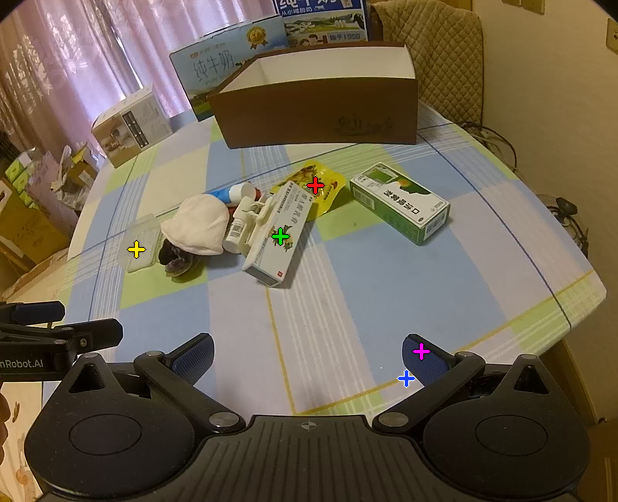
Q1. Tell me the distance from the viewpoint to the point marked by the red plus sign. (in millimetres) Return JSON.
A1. {"estimate_mm": 374}

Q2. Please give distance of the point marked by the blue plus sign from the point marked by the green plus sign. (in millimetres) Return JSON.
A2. {"estimate_mm": 193}

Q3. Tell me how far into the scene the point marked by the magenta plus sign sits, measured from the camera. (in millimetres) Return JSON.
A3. {"estimate_mm": 107}

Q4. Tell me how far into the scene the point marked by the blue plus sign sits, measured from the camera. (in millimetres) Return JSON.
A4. {"estimate_mm": 232}

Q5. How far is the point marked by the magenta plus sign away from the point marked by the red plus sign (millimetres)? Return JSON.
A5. {"estimate_mm": 304}

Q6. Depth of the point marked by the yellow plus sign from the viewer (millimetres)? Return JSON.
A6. {"estimate_mm": 401}

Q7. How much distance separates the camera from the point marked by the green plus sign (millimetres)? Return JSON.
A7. {"estimate_mm": 310}

